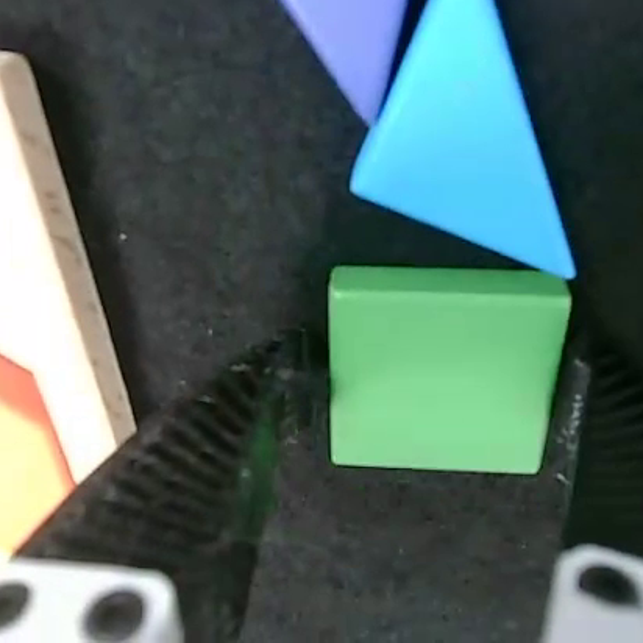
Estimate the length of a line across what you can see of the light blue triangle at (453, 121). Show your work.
True size ≈ 2.2 cm
Opposite edges: (360, 150), (525, 100)
Size in pixels = √((525 - 360)² + (150 - 100)²) = 172 px
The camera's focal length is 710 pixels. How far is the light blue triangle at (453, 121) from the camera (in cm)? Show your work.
Distance = focal length · true size / size in pixels = 710 · 2.2 / 172 = 9.1 cm
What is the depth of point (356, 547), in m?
0.149
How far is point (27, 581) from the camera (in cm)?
7.7
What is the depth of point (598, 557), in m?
0.079
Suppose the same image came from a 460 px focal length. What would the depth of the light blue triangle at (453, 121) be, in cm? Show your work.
Distance = focal length · true size / size in pixels = 460 · 2.2 / 172 = 5.9 cm
